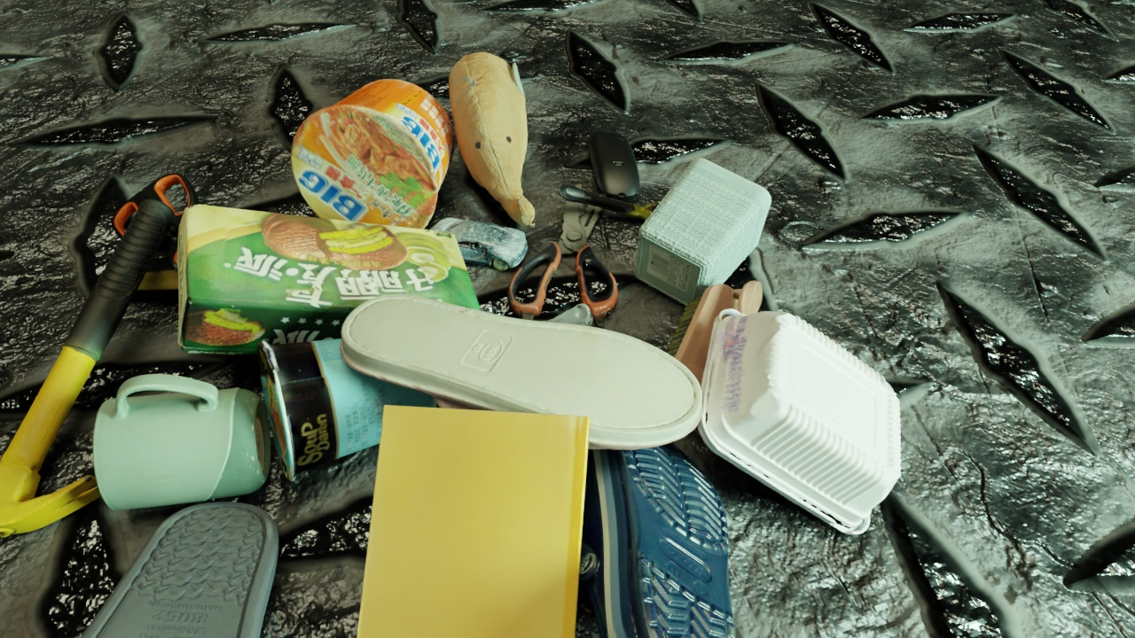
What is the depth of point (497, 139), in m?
0.816
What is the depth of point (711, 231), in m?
0.750
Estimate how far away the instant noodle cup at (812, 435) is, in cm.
62.6
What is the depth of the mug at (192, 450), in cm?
60.2
